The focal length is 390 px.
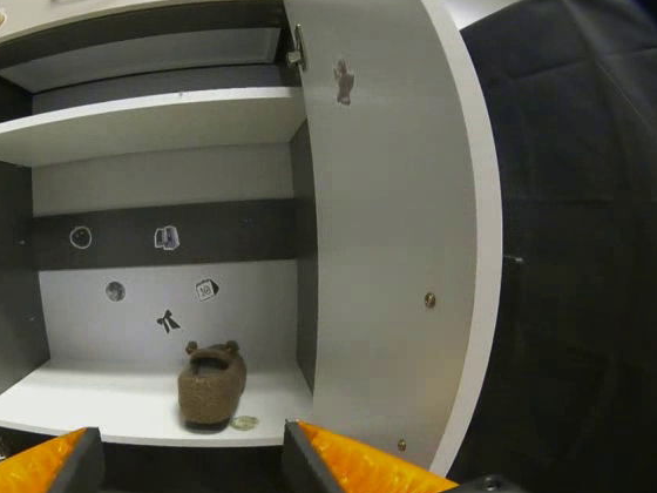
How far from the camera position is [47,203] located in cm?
56.1

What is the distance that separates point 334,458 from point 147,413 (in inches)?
17.14

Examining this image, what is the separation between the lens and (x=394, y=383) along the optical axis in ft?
0.707

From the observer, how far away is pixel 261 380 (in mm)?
574

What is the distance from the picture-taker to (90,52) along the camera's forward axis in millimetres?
419

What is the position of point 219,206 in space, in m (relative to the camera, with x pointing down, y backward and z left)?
(-0.085, -0.659, 0.194)

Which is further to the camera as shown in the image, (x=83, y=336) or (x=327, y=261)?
(x=83, y=336)

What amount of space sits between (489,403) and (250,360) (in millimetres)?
789

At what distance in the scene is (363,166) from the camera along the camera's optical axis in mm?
260

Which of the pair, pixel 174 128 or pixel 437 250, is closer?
pixel 437 250

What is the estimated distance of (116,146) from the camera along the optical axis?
51.5cm

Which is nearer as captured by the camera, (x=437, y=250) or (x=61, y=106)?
(x=437, y=250)

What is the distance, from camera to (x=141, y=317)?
625 millimetres

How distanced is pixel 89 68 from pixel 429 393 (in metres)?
0.681

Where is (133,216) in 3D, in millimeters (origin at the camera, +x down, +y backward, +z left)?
(-66, -615, 351)

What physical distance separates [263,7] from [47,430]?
0.684 m

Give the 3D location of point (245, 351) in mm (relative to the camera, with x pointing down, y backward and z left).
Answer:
(228, -680, 150)

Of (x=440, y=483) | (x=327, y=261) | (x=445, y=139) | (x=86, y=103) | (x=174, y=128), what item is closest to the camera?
(x=440, y=483)

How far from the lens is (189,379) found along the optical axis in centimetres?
41.2

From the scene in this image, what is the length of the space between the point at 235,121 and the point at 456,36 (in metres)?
0.396

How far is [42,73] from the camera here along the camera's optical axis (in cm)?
43.2

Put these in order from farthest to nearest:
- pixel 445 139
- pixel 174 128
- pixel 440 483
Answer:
pixel 174 128 → pixel 445 139 → pixel 440 483

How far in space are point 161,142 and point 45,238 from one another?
321 mm
